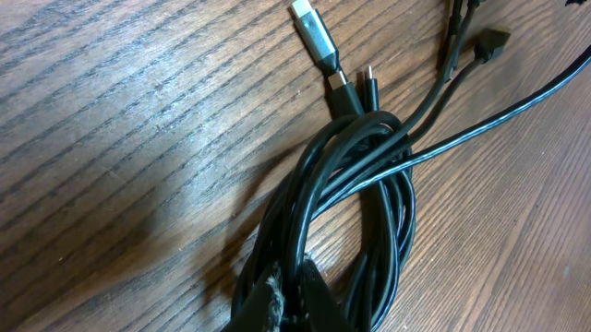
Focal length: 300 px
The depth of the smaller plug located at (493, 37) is 20 centimeters.
